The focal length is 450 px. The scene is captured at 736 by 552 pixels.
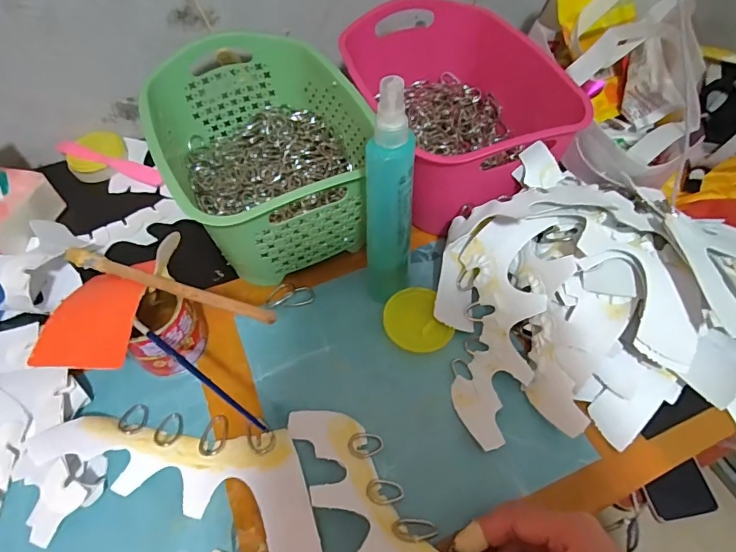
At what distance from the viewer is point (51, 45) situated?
487mm

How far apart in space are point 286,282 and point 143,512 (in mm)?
223

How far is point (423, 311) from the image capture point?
42.2 cm

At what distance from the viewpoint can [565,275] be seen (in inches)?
14.76

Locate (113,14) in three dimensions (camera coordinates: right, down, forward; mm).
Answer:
(-275, -282, 487)

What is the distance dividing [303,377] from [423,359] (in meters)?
0.108

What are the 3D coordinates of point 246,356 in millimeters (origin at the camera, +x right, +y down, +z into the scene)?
(-111, 74, 412)

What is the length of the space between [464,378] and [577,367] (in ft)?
0.297

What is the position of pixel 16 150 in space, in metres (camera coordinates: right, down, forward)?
(-0.425, -0.152, 0.545)

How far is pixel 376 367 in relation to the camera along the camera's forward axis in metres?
0.401

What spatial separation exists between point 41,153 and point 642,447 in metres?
0.716

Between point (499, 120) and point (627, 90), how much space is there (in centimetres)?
15.9

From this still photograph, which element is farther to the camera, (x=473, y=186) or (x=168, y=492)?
(x=473, y=186)

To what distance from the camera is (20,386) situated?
0.392 m

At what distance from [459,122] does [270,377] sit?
0.379 metres

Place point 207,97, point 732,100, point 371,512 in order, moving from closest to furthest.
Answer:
point 371,512, point 207,97, point 732,100

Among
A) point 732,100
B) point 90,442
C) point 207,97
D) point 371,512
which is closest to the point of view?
point 371,512

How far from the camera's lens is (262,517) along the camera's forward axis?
13.17 inches

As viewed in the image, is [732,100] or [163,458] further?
[732,100]

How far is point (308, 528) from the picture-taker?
32.6 centimetres

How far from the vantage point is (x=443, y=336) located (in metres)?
0.410

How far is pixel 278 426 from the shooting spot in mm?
376

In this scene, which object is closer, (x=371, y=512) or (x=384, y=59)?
(x=371, y=512)
